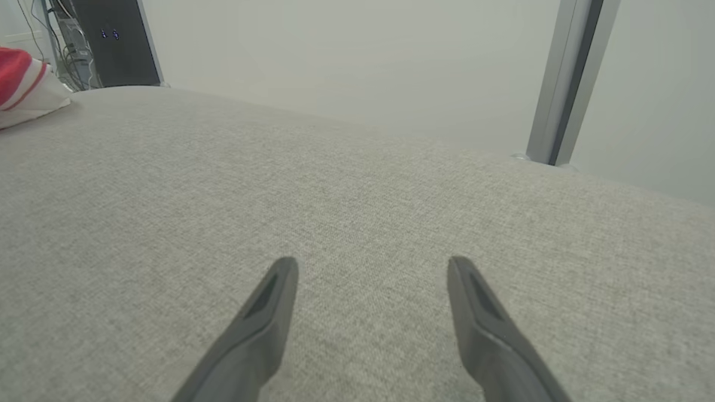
From the camera's point of view, how much farther is the surface at x=357, y=10 than the surface at x=80, y=293? Answer in centimetres. Leave out the unit.
Answer:
52.0
From the camera's point of view, how much farther is the surface at x=241, y=159 than the surface at x=22, y=325? Answer in centimetres. Leave out the unit.
Answer:
12.0
From the camera's point of view, how much farther is the surface at x=670, y=153 than the surface at x=576, y=242? Answer in centimetres. Leave out the unit.
Answer:
31.1
How far away from the viewer does the surface at x=569, y=86 sit? Answer in centimetres. Leave out the unit.
Answer:
52.5
dist the surface at x=357, y=10 to the surface at x=670, y=153? Answer in centimetres. Leave out the unit.
Answer:
51.3
So how far is the surface at x=569, y=86 from the surface at x=576, y=242? Answer in centimetres. Leave out the unit.
Answer:
45.4
What's the length of the vector from the surface at x=80, y=293 to the surface at x=22, y=325? Answer in centimetres. Leave out the unit.
Answer:
1.9
